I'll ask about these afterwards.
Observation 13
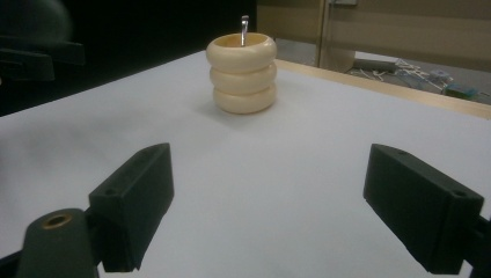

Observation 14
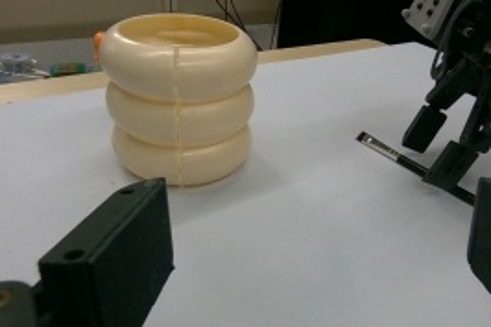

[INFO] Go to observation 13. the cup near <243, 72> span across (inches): 3.8
